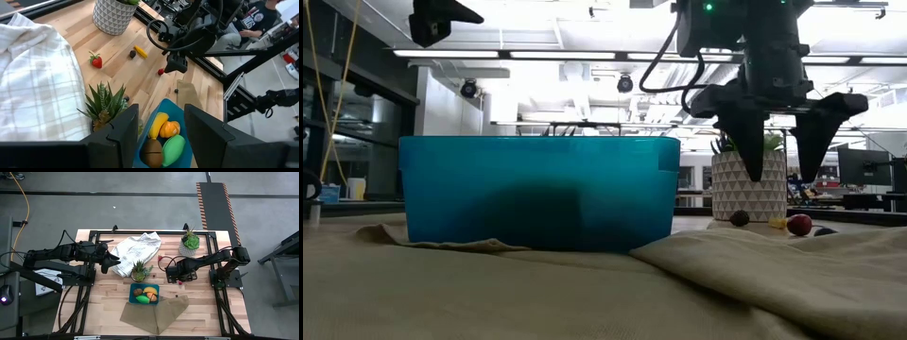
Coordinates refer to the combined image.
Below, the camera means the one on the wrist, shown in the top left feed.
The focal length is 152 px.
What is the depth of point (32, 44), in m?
0.358
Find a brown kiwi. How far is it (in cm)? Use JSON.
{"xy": [152, 152], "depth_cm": 34.3}
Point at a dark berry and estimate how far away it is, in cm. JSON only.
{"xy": [133, 54], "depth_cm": 54.5}
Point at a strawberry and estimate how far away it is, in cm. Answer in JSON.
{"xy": [96, 61], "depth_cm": 43.3}
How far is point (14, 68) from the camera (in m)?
0.308
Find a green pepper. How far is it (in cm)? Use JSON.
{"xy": [173, 147], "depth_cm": 38.0}
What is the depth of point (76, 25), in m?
0.500
